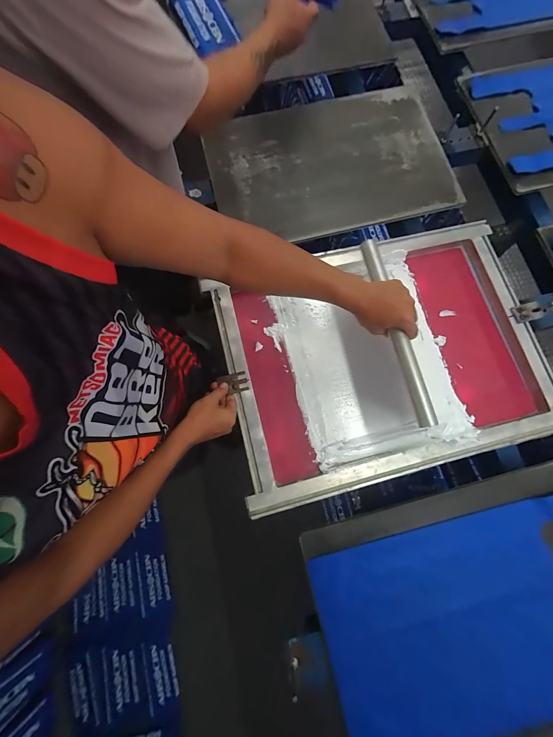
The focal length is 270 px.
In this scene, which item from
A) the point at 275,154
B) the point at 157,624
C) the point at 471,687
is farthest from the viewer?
the point at 157,624

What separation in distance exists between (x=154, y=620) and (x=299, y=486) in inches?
52.88

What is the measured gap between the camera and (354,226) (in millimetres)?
671

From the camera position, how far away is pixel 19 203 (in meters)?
0.165

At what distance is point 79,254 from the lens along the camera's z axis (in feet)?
0.663

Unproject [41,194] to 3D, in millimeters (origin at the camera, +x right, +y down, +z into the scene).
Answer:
(-146, -108, 171)

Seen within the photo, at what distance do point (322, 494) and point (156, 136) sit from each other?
661mm

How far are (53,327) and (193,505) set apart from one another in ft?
4.421

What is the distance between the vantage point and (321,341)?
58.4 centimetres

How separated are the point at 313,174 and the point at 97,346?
725 millimetres

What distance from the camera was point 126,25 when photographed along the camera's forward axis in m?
0.319

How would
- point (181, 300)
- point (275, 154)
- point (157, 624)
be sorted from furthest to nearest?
point (157, 624) > point (181, 300) > point (275, 154)

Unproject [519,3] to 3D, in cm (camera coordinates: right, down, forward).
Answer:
(76.1, -114.6, 86.1)

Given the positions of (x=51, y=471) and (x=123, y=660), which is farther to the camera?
(x=123, y=660)

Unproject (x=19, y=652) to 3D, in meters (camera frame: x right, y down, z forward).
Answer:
(-0.886, 0.979, 0.945)

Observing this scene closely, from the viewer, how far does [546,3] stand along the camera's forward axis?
2.795 ft

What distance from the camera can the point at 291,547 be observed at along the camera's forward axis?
1.184 meters

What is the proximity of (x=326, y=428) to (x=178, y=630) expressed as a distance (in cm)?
136.1

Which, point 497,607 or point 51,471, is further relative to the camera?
point 497,607

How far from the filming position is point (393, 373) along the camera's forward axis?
67.2 centimetres

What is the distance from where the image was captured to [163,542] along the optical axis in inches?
48.48

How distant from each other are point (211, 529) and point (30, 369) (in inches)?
51.29

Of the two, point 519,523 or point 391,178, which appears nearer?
point 519,523
